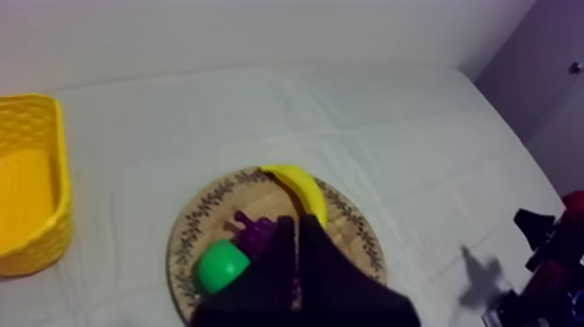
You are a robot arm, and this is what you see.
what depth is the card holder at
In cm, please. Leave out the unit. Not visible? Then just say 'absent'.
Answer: absent
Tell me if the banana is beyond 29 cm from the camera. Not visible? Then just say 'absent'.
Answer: Yes.
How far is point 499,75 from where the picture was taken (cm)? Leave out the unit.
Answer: 148.6
